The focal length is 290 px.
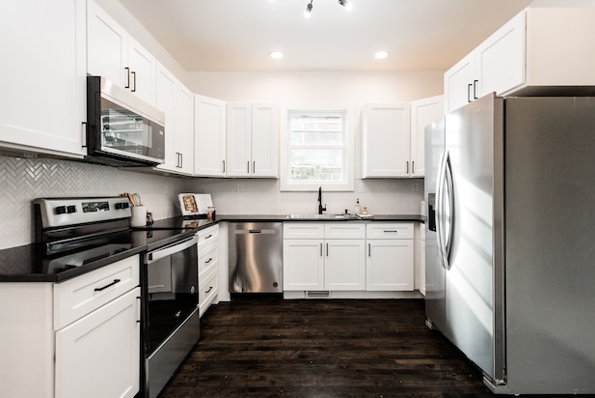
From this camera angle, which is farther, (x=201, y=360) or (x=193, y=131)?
(x=193, y=131)

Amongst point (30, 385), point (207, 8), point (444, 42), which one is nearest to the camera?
point (30, 385)

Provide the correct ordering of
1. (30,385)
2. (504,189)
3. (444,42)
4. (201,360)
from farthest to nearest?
(444,42) → (201,360) → (504,189) → (30,385)

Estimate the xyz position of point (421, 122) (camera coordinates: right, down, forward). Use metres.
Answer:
(1.47, -0.90, 3.42)

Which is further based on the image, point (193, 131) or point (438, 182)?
point (193, 131)

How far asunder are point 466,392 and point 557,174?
1400mm

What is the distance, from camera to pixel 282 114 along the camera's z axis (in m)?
3.84

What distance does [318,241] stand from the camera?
3.26 m

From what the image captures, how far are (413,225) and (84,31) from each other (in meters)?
3.20

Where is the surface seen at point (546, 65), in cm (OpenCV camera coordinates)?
(152, -82, 176)

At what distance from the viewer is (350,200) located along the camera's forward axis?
387 cm

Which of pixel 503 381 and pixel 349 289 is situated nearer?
pixel 503 381

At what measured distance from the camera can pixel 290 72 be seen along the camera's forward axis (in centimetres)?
386

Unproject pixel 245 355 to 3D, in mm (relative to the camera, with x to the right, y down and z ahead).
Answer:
(-384, 1161, 2160)

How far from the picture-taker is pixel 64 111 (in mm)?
1436

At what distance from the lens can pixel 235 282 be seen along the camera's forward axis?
3.28m

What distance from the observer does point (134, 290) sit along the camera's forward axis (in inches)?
60.5

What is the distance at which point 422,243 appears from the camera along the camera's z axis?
3189mm

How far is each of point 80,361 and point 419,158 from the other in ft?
11.3

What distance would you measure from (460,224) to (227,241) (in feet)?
7.65

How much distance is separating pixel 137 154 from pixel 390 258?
2.66 m

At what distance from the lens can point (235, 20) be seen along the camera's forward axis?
2721mm

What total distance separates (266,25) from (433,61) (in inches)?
84.1
